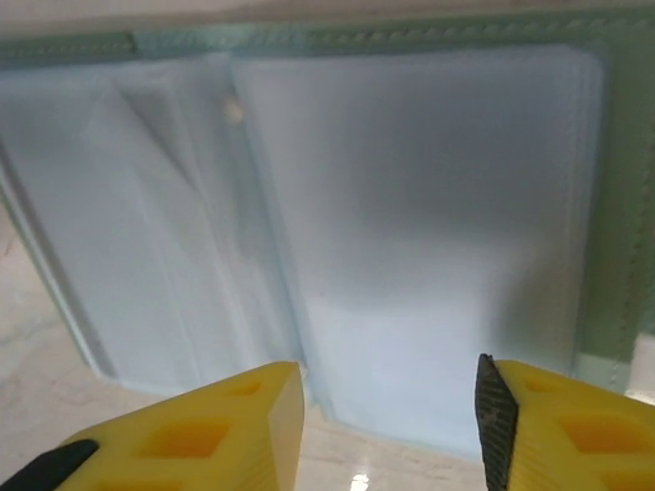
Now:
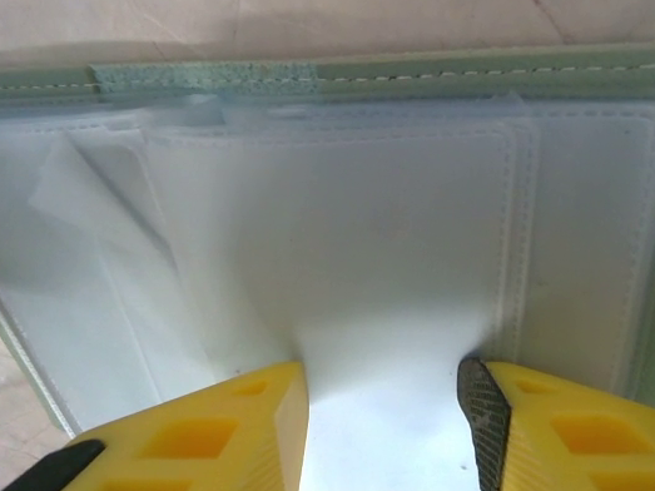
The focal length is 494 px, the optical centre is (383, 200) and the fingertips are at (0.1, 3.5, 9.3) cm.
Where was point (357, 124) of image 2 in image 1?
[340, 75]
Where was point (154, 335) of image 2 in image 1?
[183, 266]
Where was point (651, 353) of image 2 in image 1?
[595, 282]
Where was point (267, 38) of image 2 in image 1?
[272, 4]
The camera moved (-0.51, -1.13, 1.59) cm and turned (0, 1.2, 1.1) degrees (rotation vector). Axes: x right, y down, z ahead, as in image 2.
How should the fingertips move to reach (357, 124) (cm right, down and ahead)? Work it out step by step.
In image 1: (340, 75)
Lens distortion: small
Corrected for the turn = (340, 75) rotated by (0, -1.2, -1.1) degrees = (327, 76)
Shift in y = 76 − 124 = -48 px
Pixels from centre = 76 − 200 = -124 px
Depth = (focal length × move down − pixels from centre × move ahead) / shift = (494 × (-1.13) − (-124) × 1.59) / (-48) = (-558.22 − (-197.16)) / (-48) = -361.06 / (-48) = 7.5 cm
Right of the camera = (x − centre x) × depth / focal length = (357 − 383) × 7.5 / 494 = -0.4 cm
Down from the camera = (y − centre y) × depth / focal length = (124 − 200) × 7.5 / 494 = -1.2 cm
Offset = (right, down, depth) − fingertips = (-0.4, -1.2, 7.5) − (0.1, 3.5, 9.3) = (-0.5, -4.7, -1.8) cm
Is that point where the fingertips would close? no
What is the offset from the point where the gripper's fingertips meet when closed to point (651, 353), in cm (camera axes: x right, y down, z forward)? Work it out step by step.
In image 1: (595, 282)
Lens distortion: small
Corrected for the turn = (595, 282) rotated by (0, -1.2, -1.1) degrees = (584, 277)
Shift in y = 277 − 353 = -76 px
Pixels from centre = 277 − 200 = 77 px
Depth = (focal length × move down − pixels from centre × move ahead) / shift = (494 × (-1.13) − 77 × 1.59) / (-76) = (-558.22 − 122.43) / (-76) = -680.65 / (-76) = 9.0 cm
Right of the camera = (x − centre x) × depth / focal length = (651 − 383) × 9.0 / 494 = 4.9 cm
Down from the camera = (y − centre y) × depth / focal length = (353 − 200) × 9.0 / 494 = 2.8 cm
Offset = (right, down, depth) − fingertips = (4.9, 2.8, 9.0) − (0.1, 3.5, 9.3) = (4.8, -0.7, -0.3) cm
Is that point where the fingertips would close? maybe
